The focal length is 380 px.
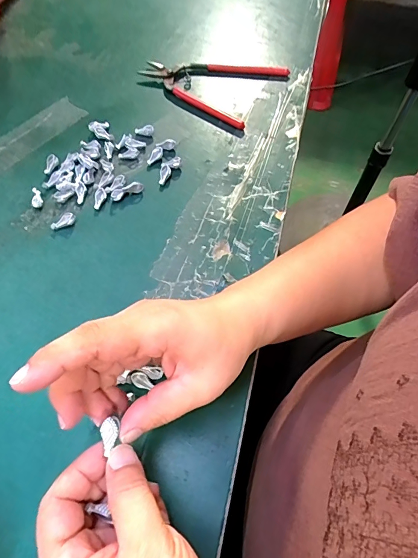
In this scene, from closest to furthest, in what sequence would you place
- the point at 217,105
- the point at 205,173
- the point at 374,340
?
the point at 374,340, the point at 205,173, the point at 217,105

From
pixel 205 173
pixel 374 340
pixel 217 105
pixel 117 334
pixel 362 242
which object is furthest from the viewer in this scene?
pixel 217 105

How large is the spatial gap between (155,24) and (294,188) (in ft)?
2.913

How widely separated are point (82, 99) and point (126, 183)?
0.146 m

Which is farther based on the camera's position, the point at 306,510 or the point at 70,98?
the point at 70,98

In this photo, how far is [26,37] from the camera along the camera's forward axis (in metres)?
0.491

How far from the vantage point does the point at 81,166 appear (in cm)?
37.8

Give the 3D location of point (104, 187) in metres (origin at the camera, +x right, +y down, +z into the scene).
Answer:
(-0.101, -0.088, 0.364)

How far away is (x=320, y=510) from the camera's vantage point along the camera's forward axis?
0.246 metres

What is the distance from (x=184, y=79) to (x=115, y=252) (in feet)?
0.779

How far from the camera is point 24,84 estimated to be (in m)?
0.451

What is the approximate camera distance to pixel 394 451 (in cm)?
18.3

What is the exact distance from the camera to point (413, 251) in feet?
0.888

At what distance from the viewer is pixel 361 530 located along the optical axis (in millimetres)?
180

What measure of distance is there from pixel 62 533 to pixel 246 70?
0.469m

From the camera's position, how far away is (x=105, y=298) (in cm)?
31.6

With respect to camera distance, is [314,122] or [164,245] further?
[314,122]

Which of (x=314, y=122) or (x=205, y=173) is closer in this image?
(x=205, y=173)

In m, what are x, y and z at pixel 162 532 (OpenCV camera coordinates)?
(-0.022, 0.122, 0.181)

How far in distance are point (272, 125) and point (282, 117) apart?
0.061 ft

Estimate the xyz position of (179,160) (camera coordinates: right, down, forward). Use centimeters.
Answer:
(-3.0, -11.9, 38.0)

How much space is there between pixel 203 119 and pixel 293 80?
0.415 feet

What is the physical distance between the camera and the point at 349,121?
1425 millimetres
